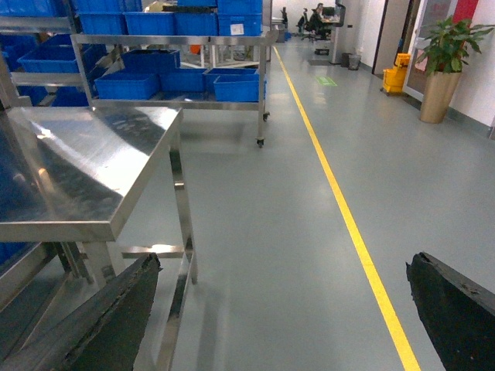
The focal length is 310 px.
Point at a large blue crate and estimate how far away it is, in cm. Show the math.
Position in the image: (193, 28)
Edges: (175, 23), (217, 23)
Apparent span = 217 - 175 = 42 px
Physical span ≈ 32.3 cm
Depth = focal length · physical span / apparent span = 310 · 32.3 / 42 = 238.4 cm
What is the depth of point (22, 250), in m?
1.158
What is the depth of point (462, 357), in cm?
7.9
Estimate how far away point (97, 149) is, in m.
0.709
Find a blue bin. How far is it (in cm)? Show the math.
Position in the image: (141, 23)
Edges: (127, 23), (173, 24)
Apparent span = √((173 - 127)² + (24 - 23)²) = 46 px
Physical span ≈ 34.1 cm
Depth = focal length · physical span / apparent span = 310 · 34.1 / 46 = 229.8 cm
